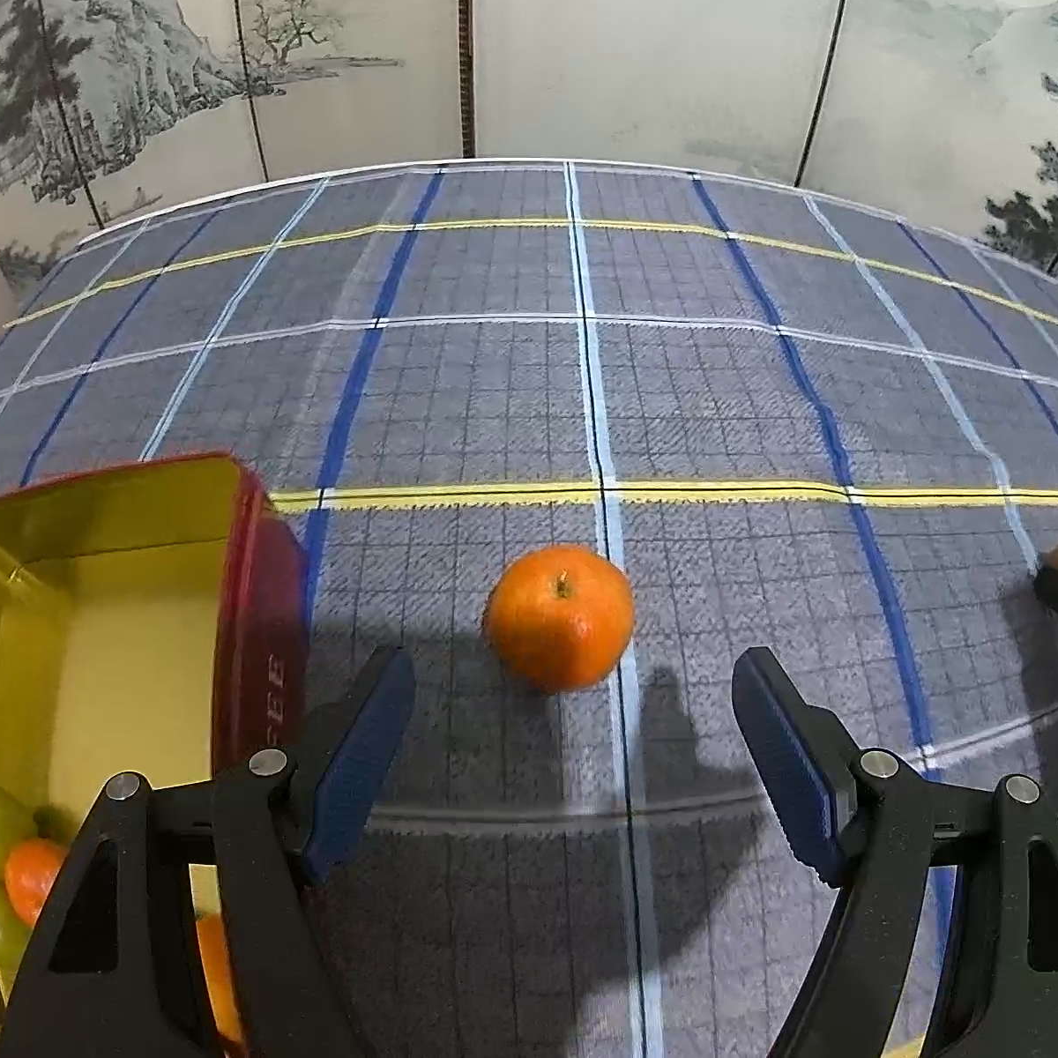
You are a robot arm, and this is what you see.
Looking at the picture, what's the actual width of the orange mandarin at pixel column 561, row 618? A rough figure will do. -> About 4 cm
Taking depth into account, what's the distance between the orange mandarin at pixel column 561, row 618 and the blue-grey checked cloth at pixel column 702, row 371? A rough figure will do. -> About 15 cm
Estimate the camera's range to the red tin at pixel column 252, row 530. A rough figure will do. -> About 13 cm
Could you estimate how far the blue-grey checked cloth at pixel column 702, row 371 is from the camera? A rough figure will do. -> About 24 cm
